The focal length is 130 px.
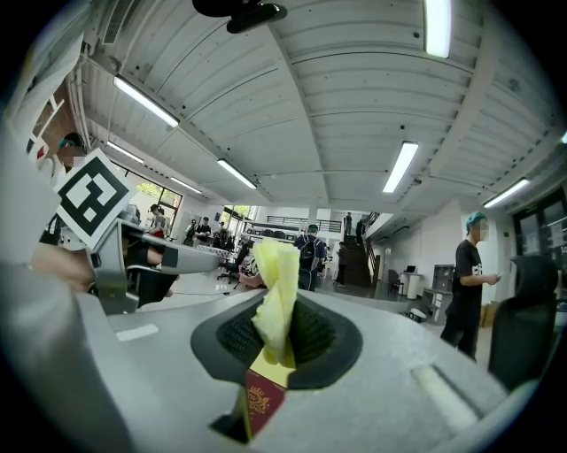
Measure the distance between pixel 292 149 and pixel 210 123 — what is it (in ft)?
4.794

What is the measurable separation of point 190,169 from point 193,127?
5.889 feet

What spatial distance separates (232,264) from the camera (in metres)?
3.307

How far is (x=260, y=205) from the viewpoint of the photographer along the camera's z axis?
460.6 cm

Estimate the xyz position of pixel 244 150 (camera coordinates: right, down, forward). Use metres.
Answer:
(-0.682, -1.410, 2.380)

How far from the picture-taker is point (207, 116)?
1605 millimetres

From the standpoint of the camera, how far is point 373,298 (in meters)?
2.751

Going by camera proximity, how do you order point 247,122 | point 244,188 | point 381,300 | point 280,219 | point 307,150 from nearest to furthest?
point 247,122 → point 307,150 → point 381,300 → point 244,188 → point 280,219

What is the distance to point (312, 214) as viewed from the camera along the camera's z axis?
150.04 inches

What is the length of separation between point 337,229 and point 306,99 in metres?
5.159

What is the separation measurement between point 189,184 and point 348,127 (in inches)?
191.80

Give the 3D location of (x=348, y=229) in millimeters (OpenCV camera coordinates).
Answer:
(3069, 296, 5591)

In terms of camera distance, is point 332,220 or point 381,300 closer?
point 381,300

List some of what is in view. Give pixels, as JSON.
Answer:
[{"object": "pale yellow cloth", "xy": [277, 292]}]

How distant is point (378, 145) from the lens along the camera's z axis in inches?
61.37

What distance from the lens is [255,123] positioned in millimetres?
1714

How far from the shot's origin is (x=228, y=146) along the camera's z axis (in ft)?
7.554

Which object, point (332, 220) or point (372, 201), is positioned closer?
point (372, 201)
